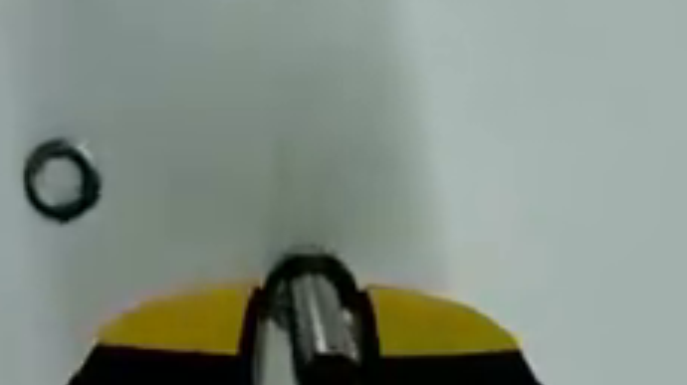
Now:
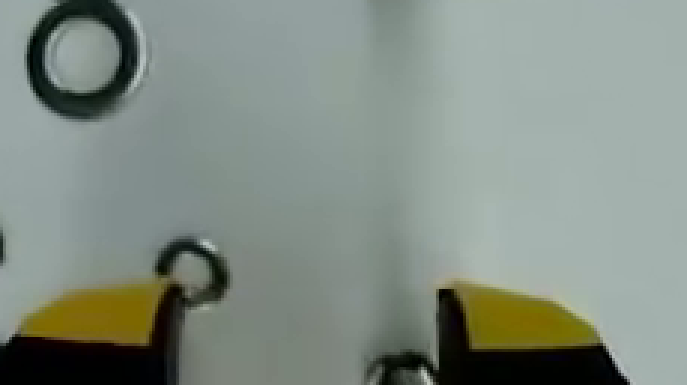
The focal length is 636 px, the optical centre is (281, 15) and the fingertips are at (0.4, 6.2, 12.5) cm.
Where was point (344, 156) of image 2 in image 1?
[211, 26]
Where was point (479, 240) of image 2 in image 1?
[379, 108]
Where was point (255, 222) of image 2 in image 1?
[123, 115]
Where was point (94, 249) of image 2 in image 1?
out of view
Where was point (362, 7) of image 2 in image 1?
out of view
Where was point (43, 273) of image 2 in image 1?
out of view
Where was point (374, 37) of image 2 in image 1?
out of view
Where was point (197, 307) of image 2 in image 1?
[69, 221]
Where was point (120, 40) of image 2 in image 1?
out of view
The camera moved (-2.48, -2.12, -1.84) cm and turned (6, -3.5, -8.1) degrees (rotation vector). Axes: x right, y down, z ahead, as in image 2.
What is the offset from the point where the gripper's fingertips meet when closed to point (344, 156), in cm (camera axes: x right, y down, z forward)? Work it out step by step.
In image 1: (211, 26)
Lens distortion: small
Corrected for the turn = (211, 26) rotated by (-6, 3.5, 8.1) degrees = (244, 85)
Disparity in x = 244 - 344 = -100 px
Pixels from centre = 244 - 281 = -37 px
Depth = (focal length * move right - pixels from centre * move ahead) / disparity = (636 * (-2.48) - (-37) * (-1.84)) / (-100) = (-1577.28 - 68.08) / (-100) = -1645.36 / (-100) = 16.5 cm
Right of the camera = (x - centre x) * depth / focal length = (344 - 281) * 16.5 / 636 = 1.6 cm
Down from the camera = (y - centre y) * depth / focal length = (156 - 15) * 16.5 / 636 = 3.7 cm
From the fingertips = (right, down, depth) - fingertips = (1.6, 3.7, 16.5) - (0.4, 6.2, 12.5) = (1.2, -2.5, 4.0) cm
Between the fingers? no
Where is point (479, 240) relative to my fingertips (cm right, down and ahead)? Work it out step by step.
In image 1: (379, 108)
Lens distortion: too large to triangulate
Depth by eye ~ 15.5 cm
Right of the camera ~ 5.2 cm
Down from the camera ~ 5.9 cm
From the fingertips = (right, down, depth) - fingertips = (5.2, 5.9, 15.5) - (0.4, 6.2, 12.5) = (4.8, -0.3, 3.0) cm
Between the fingers? no
